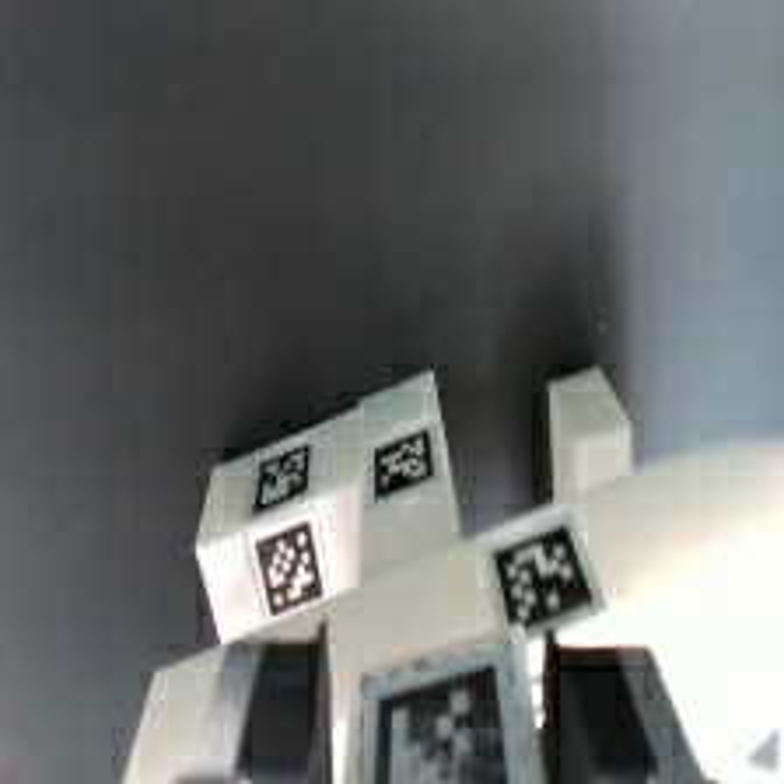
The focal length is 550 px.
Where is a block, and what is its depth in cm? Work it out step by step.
Location: (411, 491)
Edges: (365, 476), (449, 476)
Apparent size = 449 - 365 = 84 px
True size ≈ 2.9 cm
Depth = focal length * true size / apparent size = 550 * 2.9 / 84 = 19.0 cm
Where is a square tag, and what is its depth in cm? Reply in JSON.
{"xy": [281, 477], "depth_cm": 20.8}
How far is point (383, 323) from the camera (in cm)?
21.6
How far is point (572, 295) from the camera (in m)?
0.220
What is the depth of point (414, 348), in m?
0.220
